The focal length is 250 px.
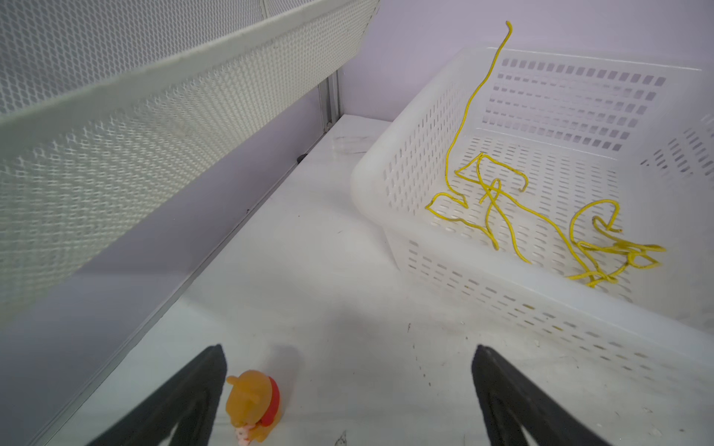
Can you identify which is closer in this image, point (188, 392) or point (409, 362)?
point (188, 392)

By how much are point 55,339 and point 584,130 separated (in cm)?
58.4

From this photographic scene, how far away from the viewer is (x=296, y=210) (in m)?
0.306

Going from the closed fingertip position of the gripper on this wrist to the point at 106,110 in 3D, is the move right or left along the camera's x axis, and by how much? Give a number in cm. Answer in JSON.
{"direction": "left", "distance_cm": 6.5}

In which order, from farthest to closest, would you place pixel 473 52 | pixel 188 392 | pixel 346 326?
pixel 473 52, pixel 346 326, pixel 188 392

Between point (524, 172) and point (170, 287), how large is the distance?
431mm

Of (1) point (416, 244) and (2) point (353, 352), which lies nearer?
(1) point (416, 244)

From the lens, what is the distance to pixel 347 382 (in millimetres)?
183

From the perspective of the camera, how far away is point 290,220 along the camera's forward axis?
0.969ft

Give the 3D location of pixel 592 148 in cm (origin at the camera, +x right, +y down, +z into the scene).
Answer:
(31.4, -8.6, 32.6)

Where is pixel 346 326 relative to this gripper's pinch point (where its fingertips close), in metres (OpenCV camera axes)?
(-0.003, 0.033, 0.116)

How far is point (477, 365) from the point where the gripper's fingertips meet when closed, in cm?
4.8

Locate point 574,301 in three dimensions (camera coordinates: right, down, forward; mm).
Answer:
(96, 33, 108)

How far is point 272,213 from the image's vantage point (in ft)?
1.001

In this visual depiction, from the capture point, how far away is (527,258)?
0.234 metres

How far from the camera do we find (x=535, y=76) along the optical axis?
12.80 inches

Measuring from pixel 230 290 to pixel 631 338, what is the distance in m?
0.267

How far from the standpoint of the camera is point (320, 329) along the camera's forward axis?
0.210 m

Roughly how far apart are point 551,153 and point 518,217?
0.141m

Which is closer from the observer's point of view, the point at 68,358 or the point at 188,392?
the point at 188,392

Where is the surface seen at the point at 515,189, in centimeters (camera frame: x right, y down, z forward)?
(19.4, -3.3, 29.6)

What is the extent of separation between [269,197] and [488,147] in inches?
12.18

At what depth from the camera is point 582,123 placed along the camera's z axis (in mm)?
321

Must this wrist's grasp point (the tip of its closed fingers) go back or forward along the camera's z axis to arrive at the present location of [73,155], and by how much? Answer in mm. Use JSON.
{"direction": "back", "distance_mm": 26}

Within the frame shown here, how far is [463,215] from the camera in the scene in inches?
10.73

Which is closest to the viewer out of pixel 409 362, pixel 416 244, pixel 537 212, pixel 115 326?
pixel 416 244

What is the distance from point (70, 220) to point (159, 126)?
0.039 m
